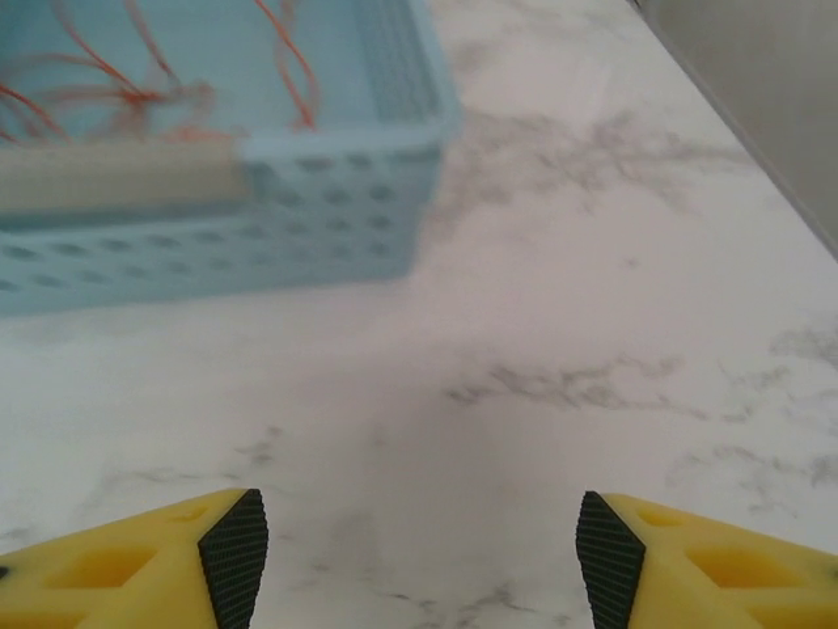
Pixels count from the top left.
Operator: What do the fingertips have to move, sideways, up/down and forward/back, to reach the blue basket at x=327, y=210?
Robot: Left: 3.1 cm, then up: 3.1 cm, then forward: 9.8 cm.
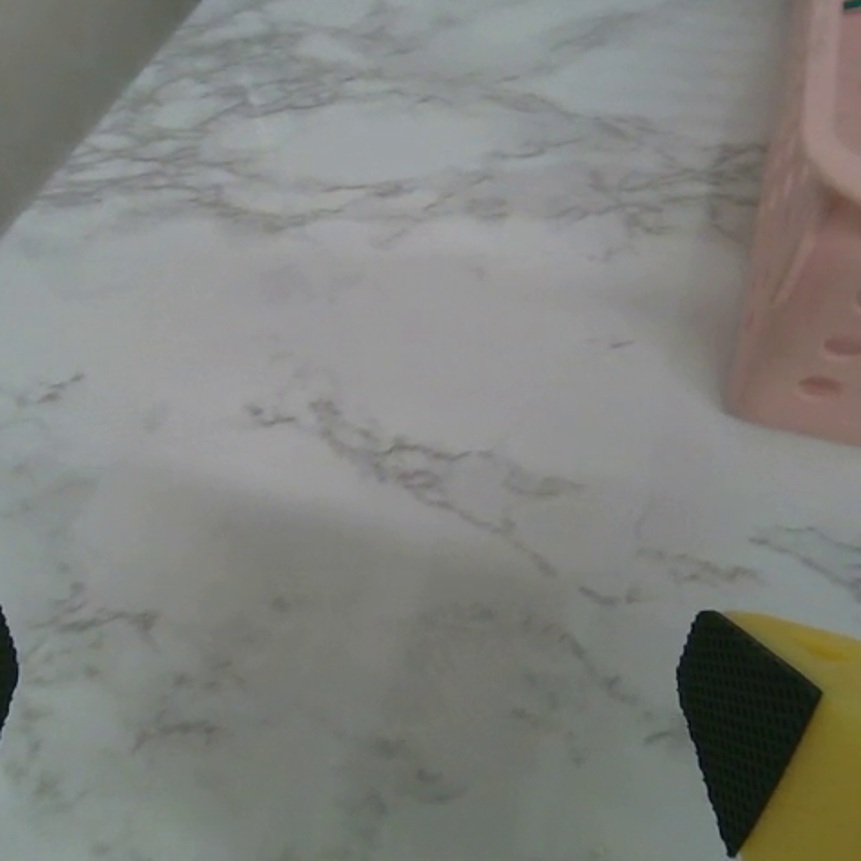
Operator: What do the fingertips have to move, sideways, up/down and forward/back, to reach the pink basket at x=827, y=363?
Robot: Right: 10.4 cm, then up: 1.0 cm, then forward: 7.3 cm.
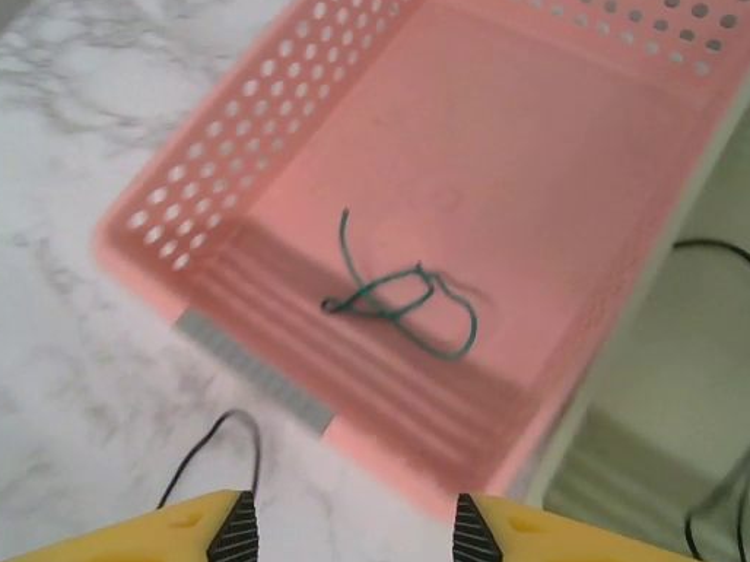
Operator: What do the fingertips have to move, sideways, up/down and forward/back, to reach the pink basket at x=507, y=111?
Robot: Right: 9.0 cm, then up: 2.3 cm, then forward: 29.4 cm.
